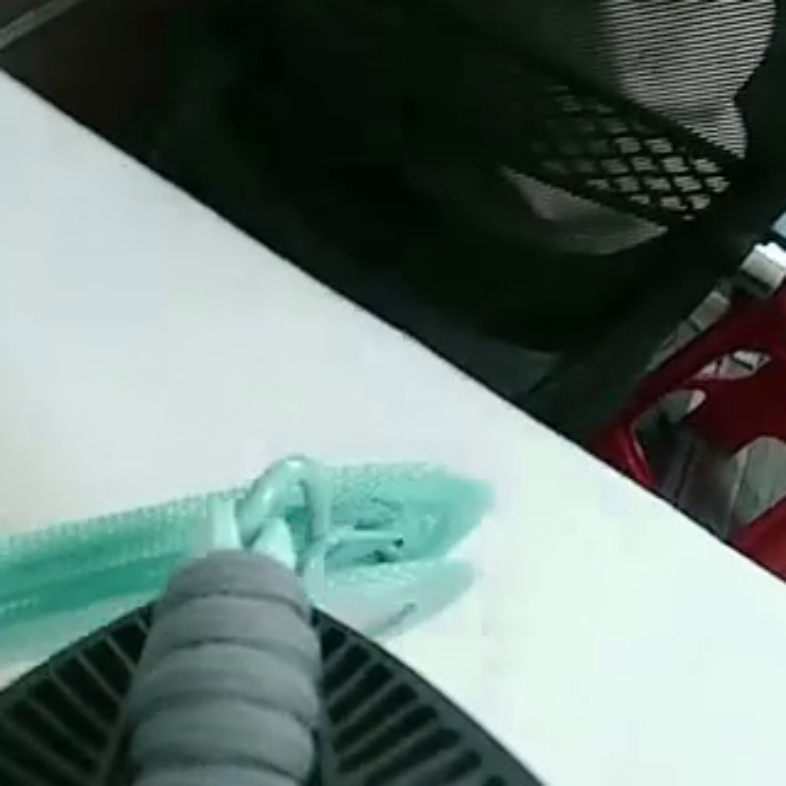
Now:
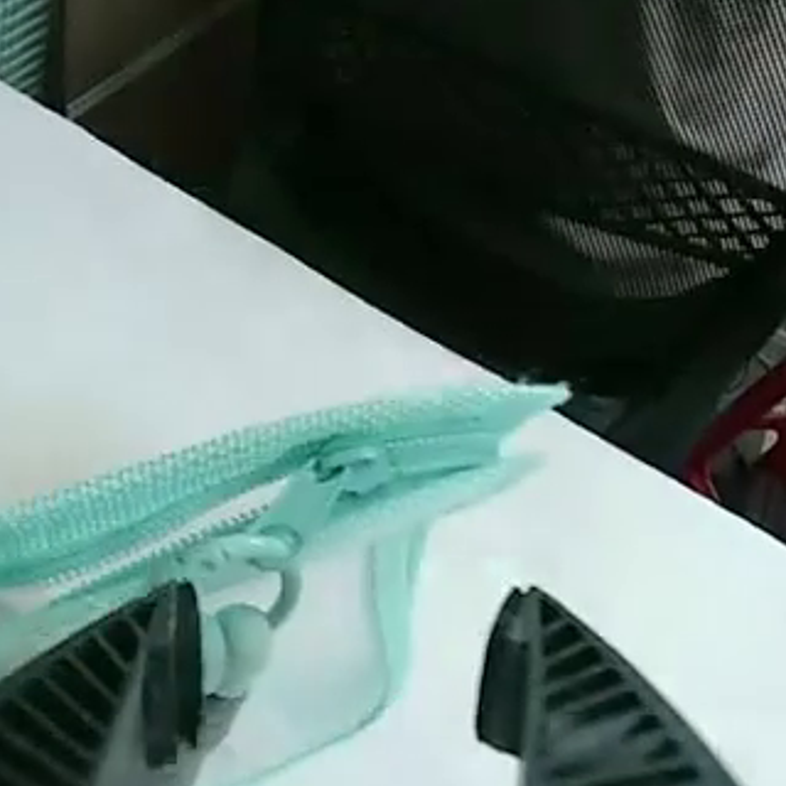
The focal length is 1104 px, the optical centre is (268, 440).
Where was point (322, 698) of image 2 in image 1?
hidden
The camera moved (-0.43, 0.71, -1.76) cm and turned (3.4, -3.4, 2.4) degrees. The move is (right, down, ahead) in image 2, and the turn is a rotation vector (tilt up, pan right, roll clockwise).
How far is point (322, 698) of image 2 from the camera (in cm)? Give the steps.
Match in image 1: hidden, so can't triangulate
Depth ≈ 37.8 cm
